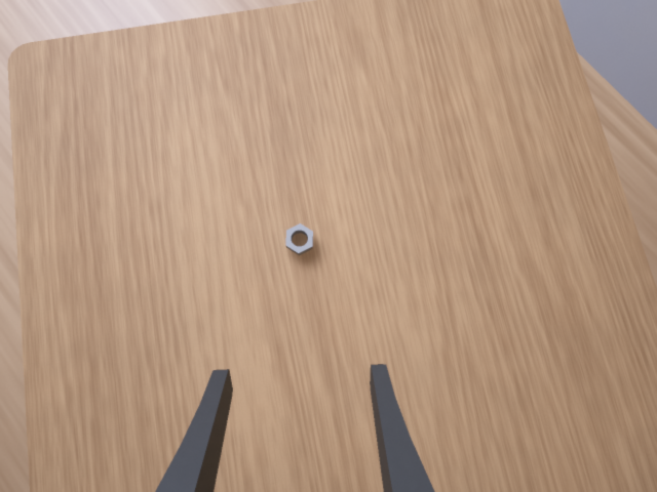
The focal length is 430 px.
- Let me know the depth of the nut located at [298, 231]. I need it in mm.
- 260 mm.
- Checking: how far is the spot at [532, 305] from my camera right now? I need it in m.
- 0.260 m.
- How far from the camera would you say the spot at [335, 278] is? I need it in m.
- 0.261 m.
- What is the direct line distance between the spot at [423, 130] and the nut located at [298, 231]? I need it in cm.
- 10.8 cm.
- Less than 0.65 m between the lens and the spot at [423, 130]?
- Yes.
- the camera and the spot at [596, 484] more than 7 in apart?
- Yes.
